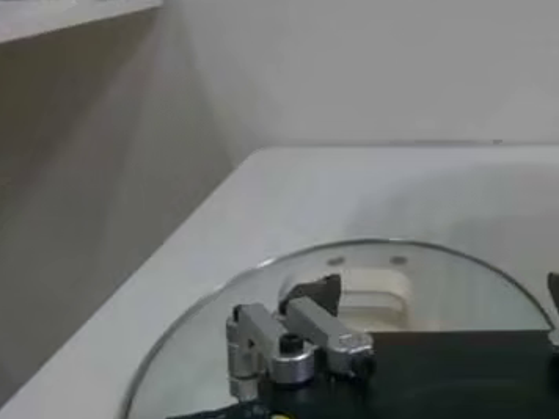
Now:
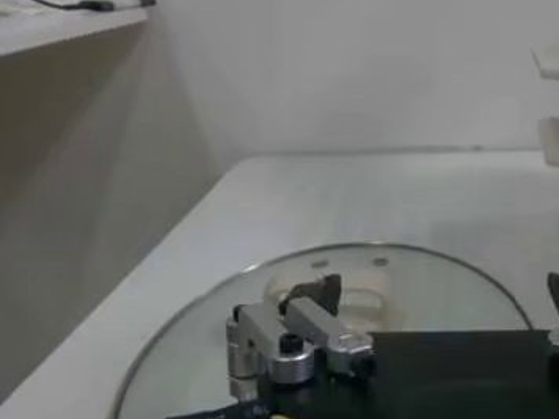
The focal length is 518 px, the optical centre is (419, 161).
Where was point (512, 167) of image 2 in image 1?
[533, 162]
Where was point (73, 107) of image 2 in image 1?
[87, 93]
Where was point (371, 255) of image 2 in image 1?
[389, 252]
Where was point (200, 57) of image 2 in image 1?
[215, 44]
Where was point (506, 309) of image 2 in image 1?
[528, 311]
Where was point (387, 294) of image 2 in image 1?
[404, 293]
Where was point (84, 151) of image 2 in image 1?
[98, 138]
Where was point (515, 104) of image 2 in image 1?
[537, 97]
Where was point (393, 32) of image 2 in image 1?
[412, 20]
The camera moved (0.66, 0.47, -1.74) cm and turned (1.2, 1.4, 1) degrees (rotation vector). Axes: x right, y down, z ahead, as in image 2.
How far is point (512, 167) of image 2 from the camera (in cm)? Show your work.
In image 1: (533, 162)
Lens distortion: small
Without the rotation = (533, 162) rotated by (-1.2, -1.4, -1) degrees = (520, 171)
Disparity in x = 520 - 512 = 8 px, too small to triangulate
Estimated depth ≈ 65.0 cm
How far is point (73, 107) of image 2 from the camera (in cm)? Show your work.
In image 1: (87, 93)
Lens distortion: small
Without the rotation = (87, 93) rotated by (-1.2, -1.4, -1) degrees = (69, 109)
Disparity in x = 69 - 73 = -4 px, too small to triangulate
Estimated depth ≈ 71.4 cm
